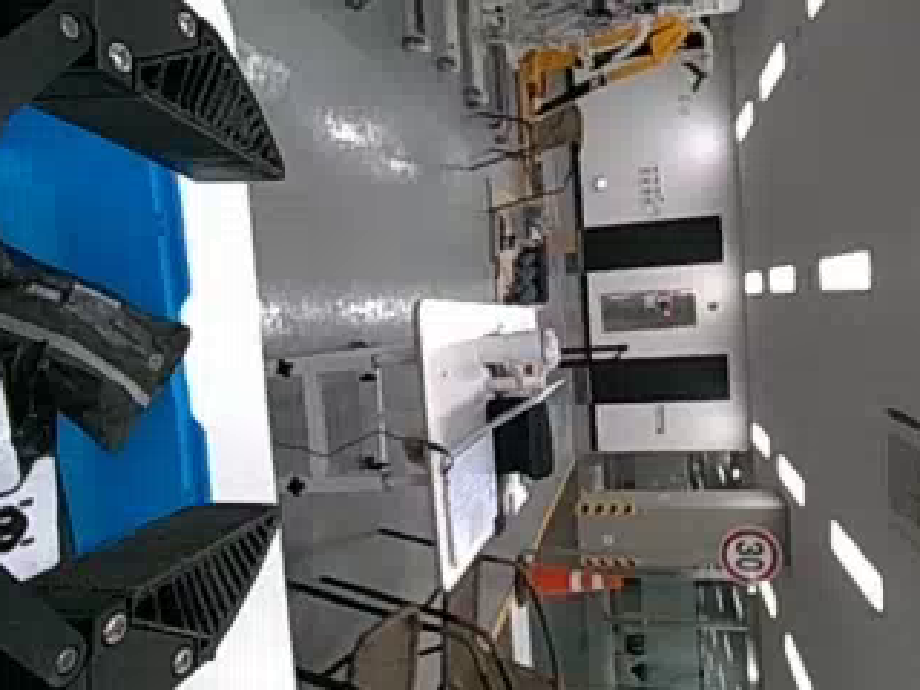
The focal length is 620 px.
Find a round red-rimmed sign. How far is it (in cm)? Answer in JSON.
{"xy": [751, 550], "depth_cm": 493.4}
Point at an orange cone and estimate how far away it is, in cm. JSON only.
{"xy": [559, 582], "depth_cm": 477.8}
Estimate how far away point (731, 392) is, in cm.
832.8
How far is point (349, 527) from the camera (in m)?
2.345
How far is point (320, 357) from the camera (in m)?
1.413
